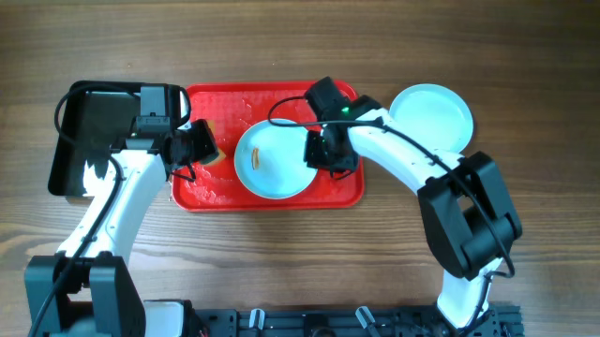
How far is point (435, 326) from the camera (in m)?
0.713
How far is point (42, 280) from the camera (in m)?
0.409
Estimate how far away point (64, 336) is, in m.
0.427
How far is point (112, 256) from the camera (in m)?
0.422
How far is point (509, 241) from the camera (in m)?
0.500
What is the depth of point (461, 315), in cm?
63.6
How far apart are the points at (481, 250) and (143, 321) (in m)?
0.388
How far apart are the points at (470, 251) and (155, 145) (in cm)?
41.4
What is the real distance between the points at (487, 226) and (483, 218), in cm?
1.0
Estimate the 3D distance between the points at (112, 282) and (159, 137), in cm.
23.3
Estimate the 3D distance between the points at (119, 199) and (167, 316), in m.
0.228
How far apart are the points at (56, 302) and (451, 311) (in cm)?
53.5
